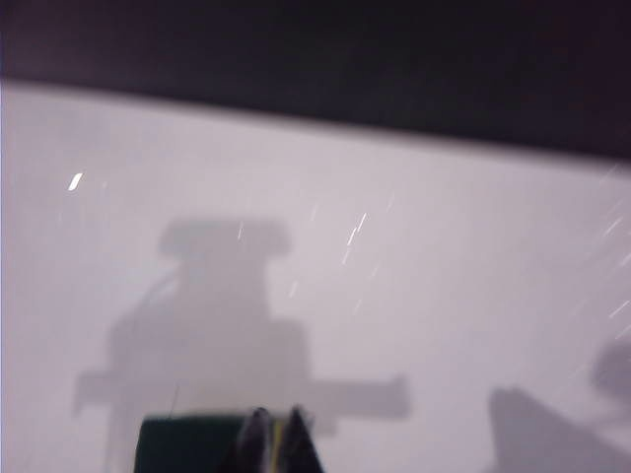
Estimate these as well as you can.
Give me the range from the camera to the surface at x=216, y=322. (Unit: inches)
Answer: 10.9 inches
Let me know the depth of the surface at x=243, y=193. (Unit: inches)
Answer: 12.8 inches
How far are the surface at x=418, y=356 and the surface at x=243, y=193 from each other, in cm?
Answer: 16.5 centimeters
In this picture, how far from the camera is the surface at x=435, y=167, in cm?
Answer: 31.1 centimeters
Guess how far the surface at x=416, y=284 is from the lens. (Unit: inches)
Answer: 10.8 inches
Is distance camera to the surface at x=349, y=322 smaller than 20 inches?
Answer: Yes
